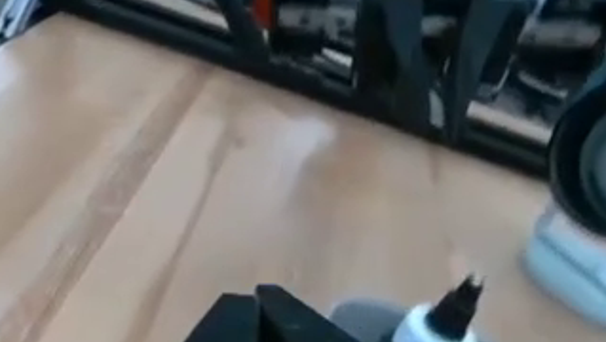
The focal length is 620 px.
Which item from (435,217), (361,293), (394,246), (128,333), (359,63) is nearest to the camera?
(128,333)

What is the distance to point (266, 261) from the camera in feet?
1.316

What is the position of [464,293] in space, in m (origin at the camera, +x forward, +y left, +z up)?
(0.229, -0.056, -0.044)

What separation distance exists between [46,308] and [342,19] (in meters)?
0.226

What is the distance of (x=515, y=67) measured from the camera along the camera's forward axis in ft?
1.335

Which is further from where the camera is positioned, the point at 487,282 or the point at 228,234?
the point at 487,282

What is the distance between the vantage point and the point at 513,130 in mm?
734

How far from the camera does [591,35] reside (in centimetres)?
36.3

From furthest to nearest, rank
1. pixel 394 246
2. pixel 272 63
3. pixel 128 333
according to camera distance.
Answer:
pixel 272 63 > pixel 394 246 > pixel 128 333

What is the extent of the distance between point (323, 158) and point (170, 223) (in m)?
0.196

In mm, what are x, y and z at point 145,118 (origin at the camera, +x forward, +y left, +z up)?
(506, 132, 44)

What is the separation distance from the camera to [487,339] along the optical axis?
16.51 inches

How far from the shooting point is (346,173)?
549 millimetres

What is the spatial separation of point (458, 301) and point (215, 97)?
15.93 inches

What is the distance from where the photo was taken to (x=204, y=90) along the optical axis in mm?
596

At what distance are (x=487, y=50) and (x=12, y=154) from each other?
11.79 inches

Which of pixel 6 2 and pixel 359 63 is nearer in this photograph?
pixel 359 63

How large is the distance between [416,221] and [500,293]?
85 mm

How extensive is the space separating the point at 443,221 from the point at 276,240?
6.86 inches

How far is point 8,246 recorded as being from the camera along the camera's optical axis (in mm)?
324

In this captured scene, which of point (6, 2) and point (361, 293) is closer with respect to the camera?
point (361, 293)

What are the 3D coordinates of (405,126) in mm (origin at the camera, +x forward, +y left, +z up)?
(668, -102, 45)

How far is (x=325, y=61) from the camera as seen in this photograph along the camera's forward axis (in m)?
0.688
